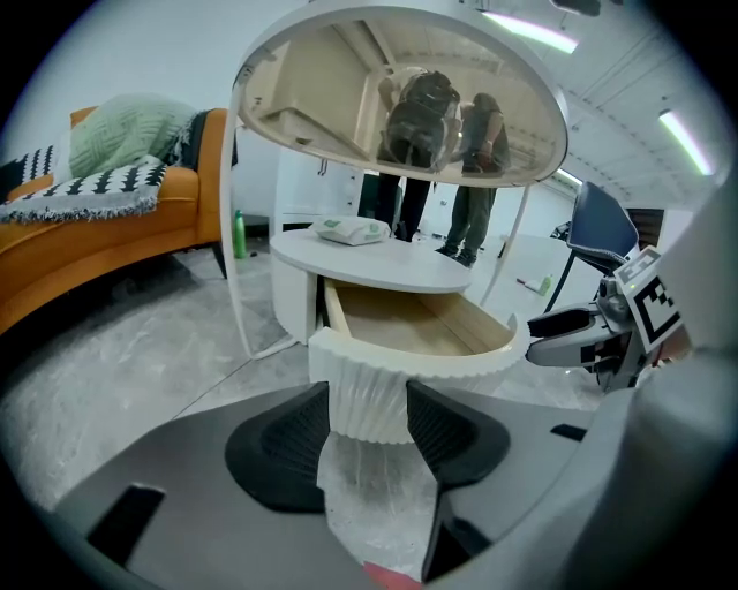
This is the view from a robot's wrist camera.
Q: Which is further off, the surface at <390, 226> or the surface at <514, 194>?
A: surface at <514, 194>
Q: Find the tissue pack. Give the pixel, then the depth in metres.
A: <352, 231>, 0.32 metres
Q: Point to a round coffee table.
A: <391, 262>
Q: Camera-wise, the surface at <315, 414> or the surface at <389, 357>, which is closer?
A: surface at <315, 414>
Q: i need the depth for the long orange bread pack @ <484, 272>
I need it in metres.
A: Not in view
